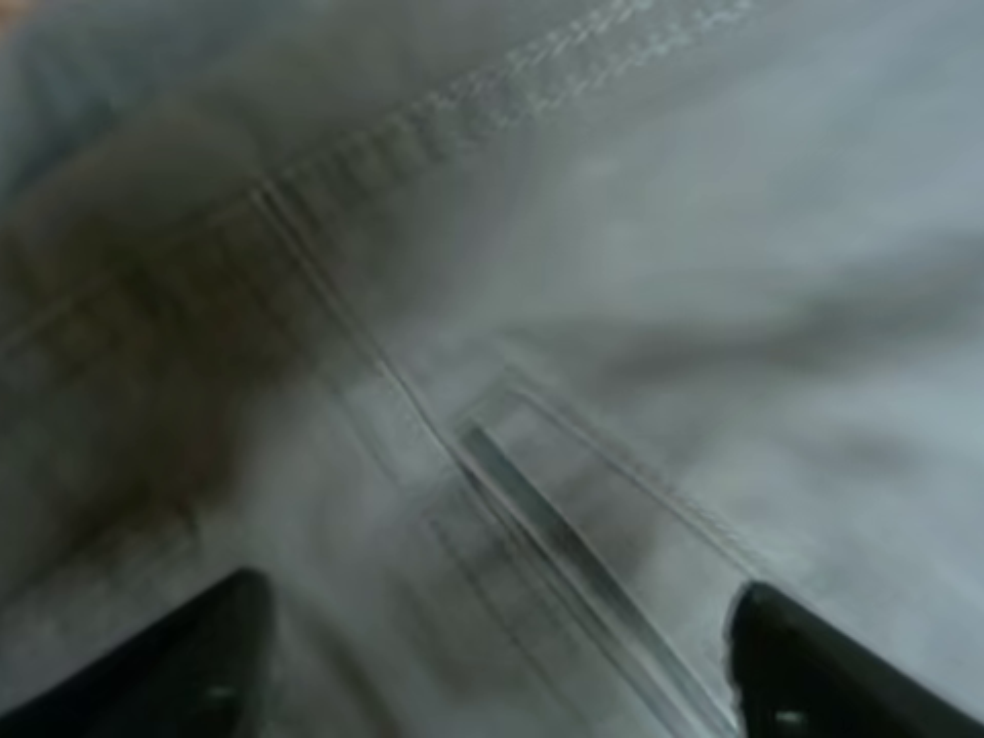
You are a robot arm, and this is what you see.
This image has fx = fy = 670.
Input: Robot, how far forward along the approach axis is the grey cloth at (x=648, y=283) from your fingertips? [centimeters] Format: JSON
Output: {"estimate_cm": 7.1}
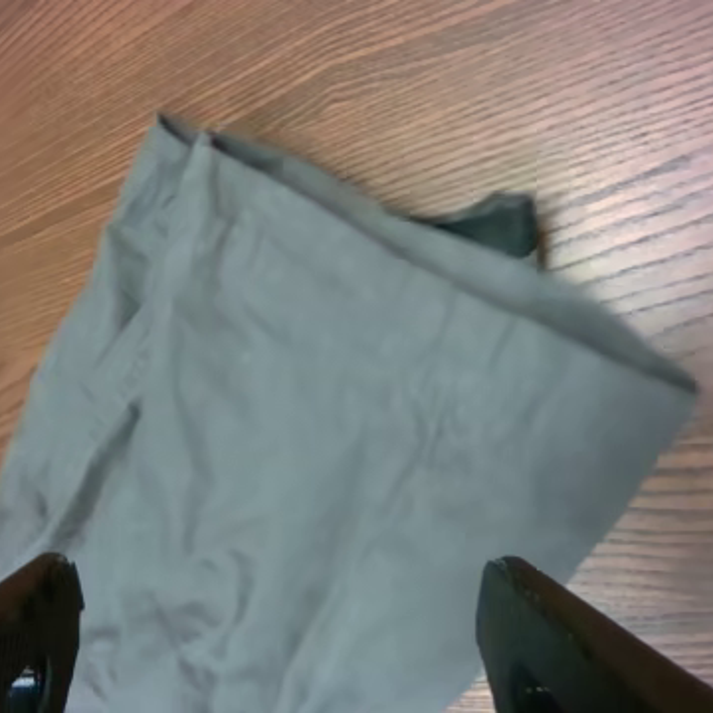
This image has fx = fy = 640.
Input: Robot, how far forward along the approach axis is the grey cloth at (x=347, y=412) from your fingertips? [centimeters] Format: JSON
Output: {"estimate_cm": 22.5}
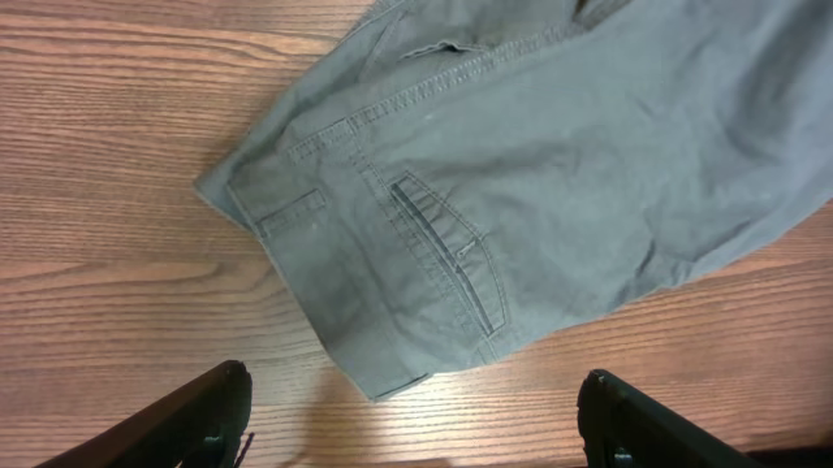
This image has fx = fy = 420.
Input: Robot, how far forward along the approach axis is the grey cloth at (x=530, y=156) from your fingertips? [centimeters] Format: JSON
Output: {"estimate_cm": 24.4}
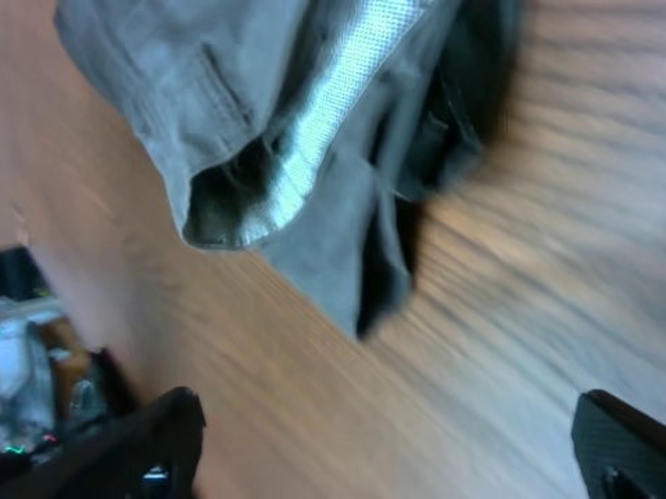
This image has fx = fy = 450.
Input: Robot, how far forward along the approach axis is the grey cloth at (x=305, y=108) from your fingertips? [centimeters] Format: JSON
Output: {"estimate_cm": 10.7}
